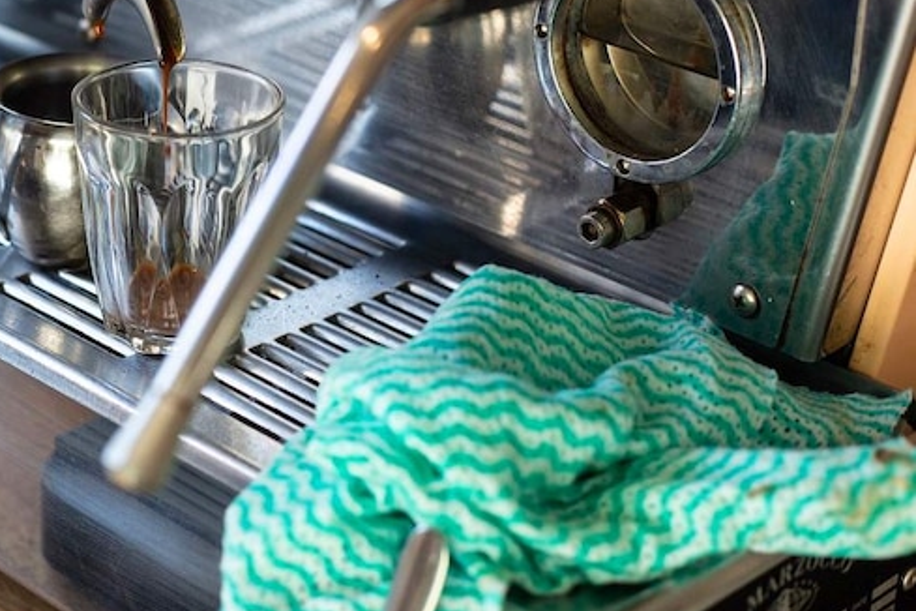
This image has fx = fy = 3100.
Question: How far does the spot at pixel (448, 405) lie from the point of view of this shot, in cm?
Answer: 76.5 centimeters.

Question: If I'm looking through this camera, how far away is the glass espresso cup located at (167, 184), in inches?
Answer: 34.2 inches.

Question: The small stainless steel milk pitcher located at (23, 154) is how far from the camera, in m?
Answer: 0.922 meters.

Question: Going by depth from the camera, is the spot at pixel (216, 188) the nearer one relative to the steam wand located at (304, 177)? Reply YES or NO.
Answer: NO.

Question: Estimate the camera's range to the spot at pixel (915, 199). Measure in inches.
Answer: 32.7 inches.

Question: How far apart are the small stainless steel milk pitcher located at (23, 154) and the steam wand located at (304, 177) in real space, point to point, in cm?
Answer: 20.3 centimeters.

